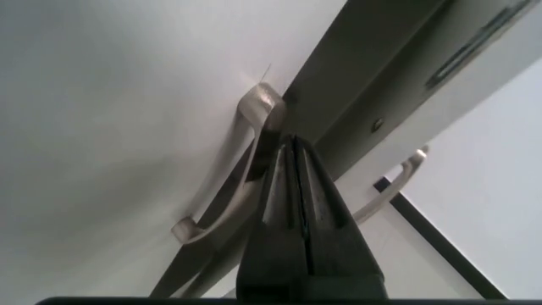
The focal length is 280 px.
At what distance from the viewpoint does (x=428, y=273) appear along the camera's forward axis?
833 millimetres
